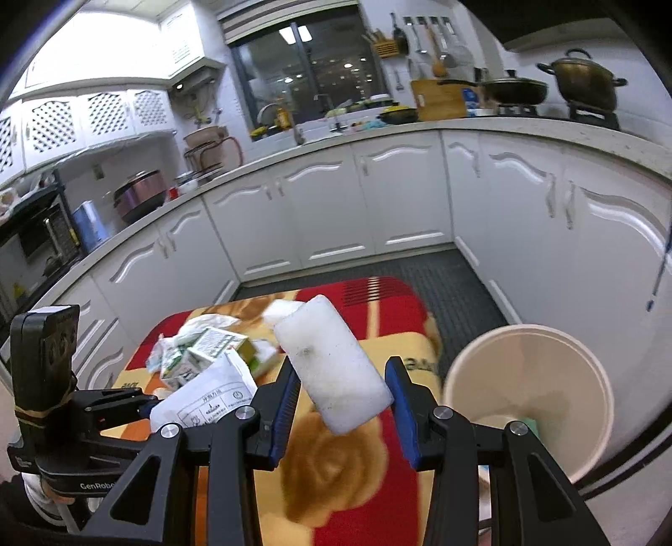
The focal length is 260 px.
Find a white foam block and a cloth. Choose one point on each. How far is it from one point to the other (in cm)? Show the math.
White foam block: at (337, 374), depth ≈ 9.8 cm
Cloth: at (351, 489), depth ≈ 17.6 cm
Offset across the image ≈ 13.3 cm
Depth offset = 17.6 - 9.8 = 7.8 cm
Distance = √(offset across the image² + depth offset²) = √(13.3² + 7.8²) = 15.4 cm
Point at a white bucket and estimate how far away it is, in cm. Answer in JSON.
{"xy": [535, 372], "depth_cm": 34.6}
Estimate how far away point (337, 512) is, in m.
0.16
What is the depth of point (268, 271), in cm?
159.7
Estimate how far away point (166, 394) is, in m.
0.27
